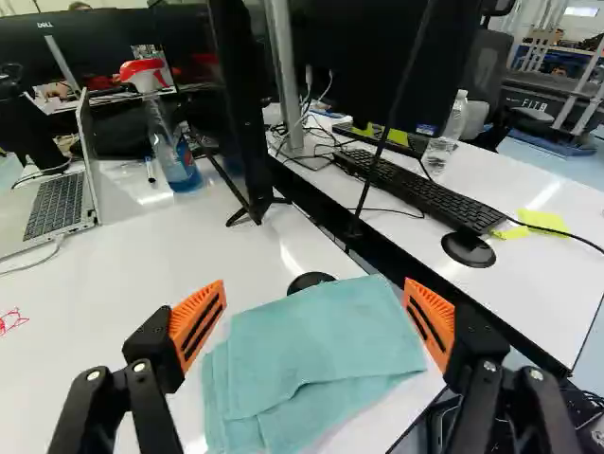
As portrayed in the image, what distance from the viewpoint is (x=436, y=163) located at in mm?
576

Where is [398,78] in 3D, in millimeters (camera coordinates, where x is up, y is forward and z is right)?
(300, 458, 194)

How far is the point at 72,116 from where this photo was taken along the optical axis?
1215 mm

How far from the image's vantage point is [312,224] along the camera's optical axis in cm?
48.1

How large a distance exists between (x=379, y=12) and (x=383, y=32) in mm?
34

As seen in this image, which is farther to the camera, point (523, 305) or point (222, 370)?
point (523, 305)

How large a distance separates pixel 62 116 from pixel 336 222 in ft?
5.148

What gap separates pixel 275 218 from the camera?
19.63 inches

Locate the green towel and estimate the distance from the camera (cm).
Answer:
(320,339), 26.4 cm

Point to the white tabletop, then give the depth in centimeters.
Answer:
(121,293), 36.1 centimeters

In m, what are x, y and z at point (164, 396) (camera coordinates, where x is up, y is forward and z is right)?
(-0.072, 0.094, -0.058)

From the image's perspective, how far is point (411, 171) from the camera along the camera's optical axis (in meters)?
0.635

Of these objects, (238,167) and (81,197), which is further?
(81,197)

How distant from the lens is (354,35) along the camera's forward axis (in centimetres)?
48.7

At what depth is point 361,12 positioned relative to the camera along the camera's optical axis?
0.454 metres

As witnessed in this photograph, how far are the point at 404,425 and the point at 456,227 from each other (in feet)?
1.155

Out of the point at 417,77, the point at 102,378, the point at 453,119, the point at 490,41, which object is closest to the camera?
the point at 102,378

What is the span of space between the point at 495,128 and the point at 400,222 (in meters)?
1.450

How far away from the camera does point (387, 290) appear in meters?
0.315
